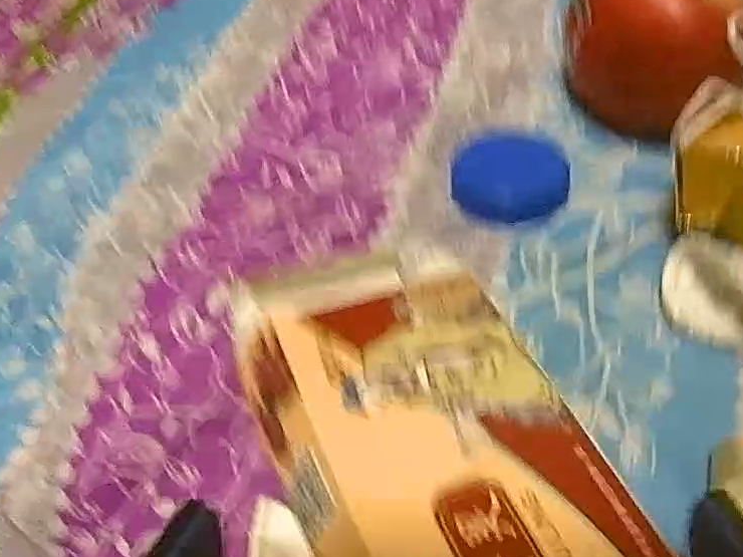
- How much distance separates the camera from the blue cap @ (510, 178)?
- ~19.4 cm.
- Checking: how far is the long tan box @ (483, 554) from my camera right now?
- ~10.2 cm.
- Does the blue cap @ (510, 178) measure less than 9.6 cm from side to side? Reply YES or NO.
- YES.
